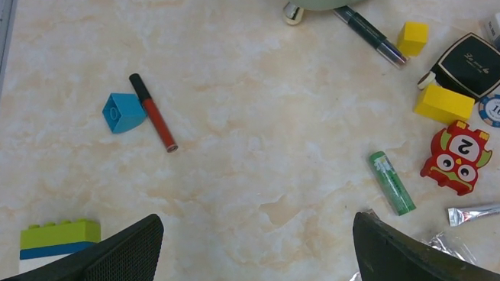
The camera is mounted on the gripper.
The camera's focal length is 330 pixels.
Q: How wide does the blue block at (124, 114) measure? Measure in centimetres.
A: 4.1 cm
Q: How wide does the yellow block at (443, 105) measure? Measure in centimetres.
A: 3.3 cm
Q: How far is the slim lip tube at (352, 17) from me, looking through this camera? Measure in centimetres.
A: 38.8 cm
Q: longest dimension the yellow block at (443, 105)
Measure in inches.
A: 2.1 in
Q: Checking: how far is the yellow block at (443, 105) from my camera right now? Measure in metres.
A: 0.345 m
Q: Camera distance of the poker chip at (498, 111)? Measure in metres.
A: 0.363 m
